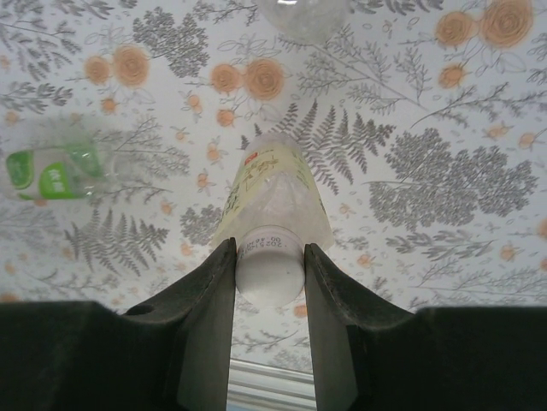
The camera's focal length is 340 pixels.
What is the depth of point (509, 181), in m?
0.325
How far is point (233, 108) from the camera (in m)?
0.353
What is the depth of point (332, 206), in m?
0.369
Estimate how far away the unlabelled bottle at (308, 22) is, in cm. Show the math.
Physical span ≈ 6.8 cm
Opposite edges: (270, 22), (343, 22)
Span in pixels = 343 - 270 = 73 px
Distance = focal length × physical span / span in pixels = 340 × 6.8 / 73 = 31.7 cm
